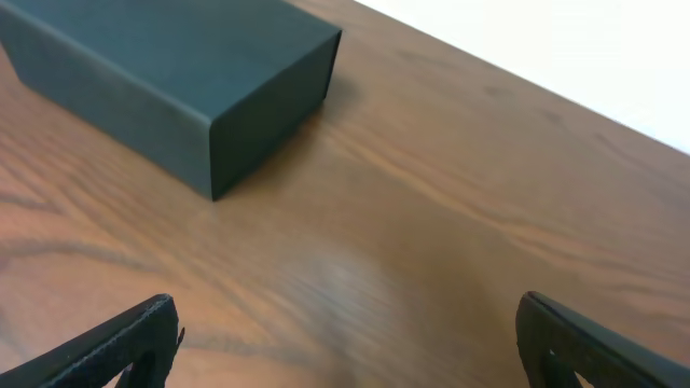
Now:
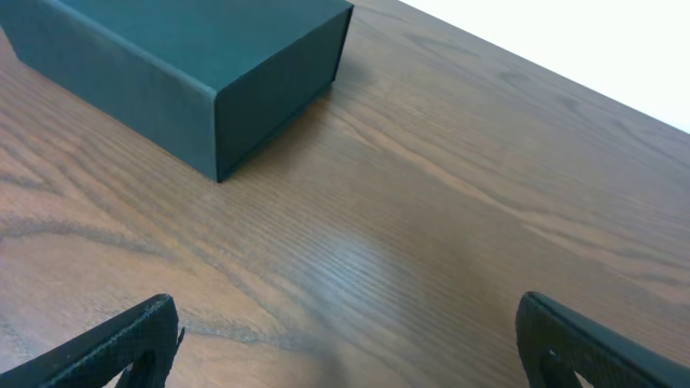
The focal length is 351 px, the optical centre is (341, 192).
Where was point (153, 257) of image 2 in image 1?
[151, 274]
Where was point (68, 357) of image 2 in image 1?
on the gripper
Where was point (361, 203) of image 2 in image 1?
[350, 218]
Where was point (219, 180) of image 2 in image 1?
[214, 199]
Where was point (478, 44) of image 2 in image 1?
[465, 59]
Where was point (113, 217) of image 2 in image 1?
[113, 236]
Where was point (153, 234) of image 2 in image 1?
[151, 252]
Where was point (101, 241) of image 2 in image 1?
[102, 260]
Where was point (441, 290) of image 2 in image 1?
[425, 302]
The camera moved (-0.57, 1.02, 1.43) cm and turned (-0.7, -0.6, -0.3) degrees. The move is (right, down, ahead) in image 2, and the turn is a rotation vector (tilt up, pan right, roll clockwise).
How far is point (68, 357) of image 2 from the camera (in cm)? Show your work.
Match in image 1: it moves with the camera, so can't triangulate
Depth ≈ 6.4 cm
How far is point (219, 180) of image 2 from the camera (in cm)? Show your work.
Match in image 1: (214, 199)
Lens distortion: small
Without the rotation = (214, 199) rotated by (0.7, 0.6, 0.3) degrees = (218, 194)
Disparity in y = 194 − 180 = 14 px
Pixels from centre = 194 − 192 = 2 px
Depth = (focal length × move down − pixels from centre × move ahead) / disparity = (351 × 1.02 − 2 × 1.43) / 14 = (358.02 − 2.86) / 14 = 355.16 / 14 = 25.4 cm
